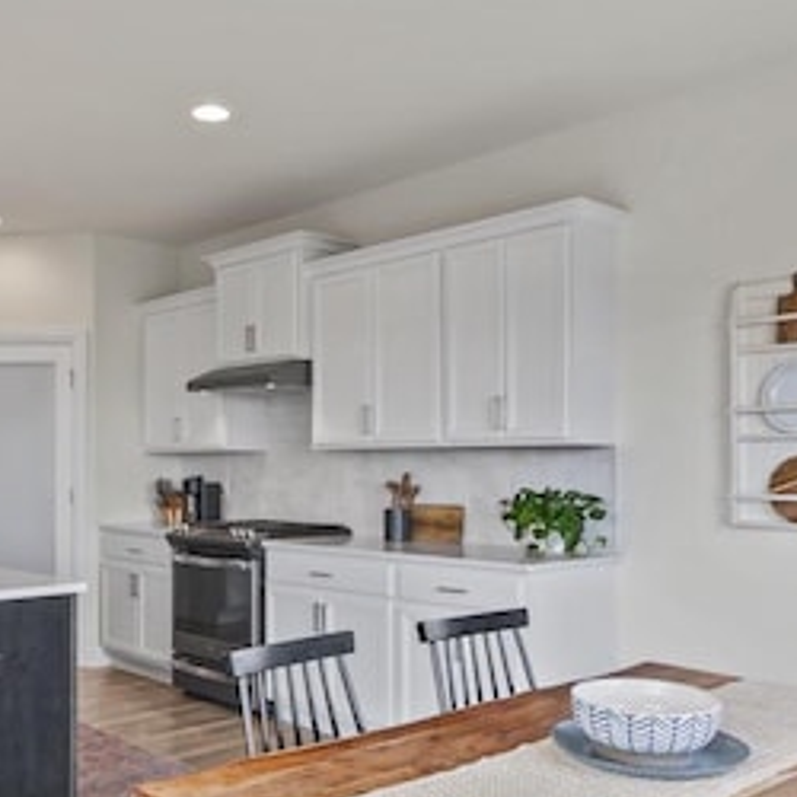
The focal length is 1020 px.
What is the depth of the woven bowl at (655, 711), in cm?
176.6
